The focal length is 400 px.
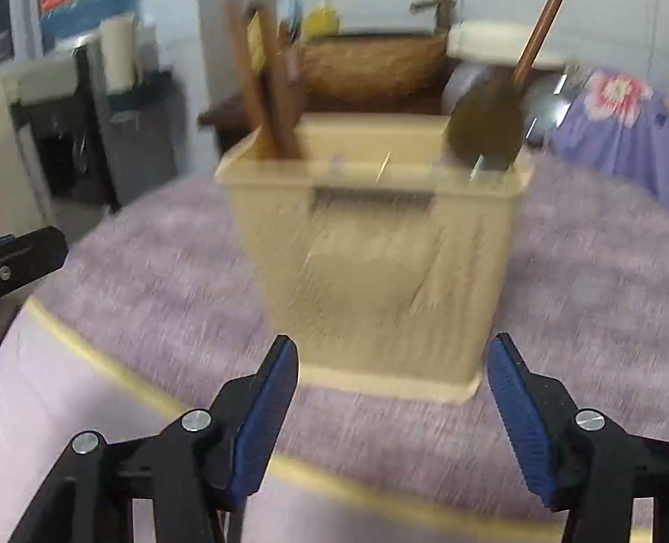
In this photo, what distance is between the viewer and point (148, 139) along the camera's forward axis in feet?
3.161

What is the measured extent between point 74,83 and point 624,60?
4.788 feet

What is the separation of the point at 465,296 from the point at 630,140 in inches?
25.51

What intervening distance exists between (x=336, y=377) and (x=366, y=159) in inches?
5.57

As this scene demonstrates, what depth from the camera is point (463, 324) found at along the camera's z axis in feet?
0.659

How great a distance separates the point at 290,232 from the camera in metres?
0.191

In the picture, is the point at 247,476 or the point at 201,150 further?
the point at 201,150

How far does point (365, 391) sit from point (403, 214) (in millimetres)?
139

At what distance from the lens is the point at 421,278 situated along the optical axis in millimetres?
186

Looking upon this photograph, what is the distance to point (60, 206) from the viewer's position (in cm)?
96.9

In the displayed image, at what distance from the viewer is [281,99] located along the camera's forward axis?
216mm

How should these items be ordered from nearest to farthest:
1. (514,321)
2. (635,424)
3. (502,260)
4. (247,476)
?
(247,476) → (502,260) → (635,424) → (514,321)

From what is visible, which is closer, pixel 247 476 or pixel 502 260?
pixel 247 476

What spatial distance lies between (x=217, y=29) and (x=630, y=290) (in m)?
1.054

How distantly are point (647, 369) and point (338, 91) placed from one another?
2.569ft

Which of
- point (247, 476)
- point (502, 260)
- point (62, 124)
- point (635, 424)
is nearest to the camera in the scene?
point (247, 476)

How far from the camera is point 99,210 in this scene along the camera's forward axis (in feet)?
2.980

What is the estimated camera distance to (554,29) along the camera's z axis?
86.4 cm

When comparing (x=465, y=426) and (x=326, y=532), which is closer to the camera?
(x=326, y=532)

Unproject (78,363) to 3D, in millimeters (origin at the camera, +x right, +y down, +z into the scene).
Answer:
(-226, 83, 295)

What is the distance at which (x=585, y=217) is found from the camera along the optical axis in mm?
385

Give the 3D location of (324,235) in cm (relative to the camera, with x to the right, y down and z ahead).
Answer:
(-0.5, -1.7, 18.6)

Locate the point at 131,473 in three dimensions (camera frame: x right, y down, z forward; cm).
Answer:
(-4.3, 4.2, 6.8)
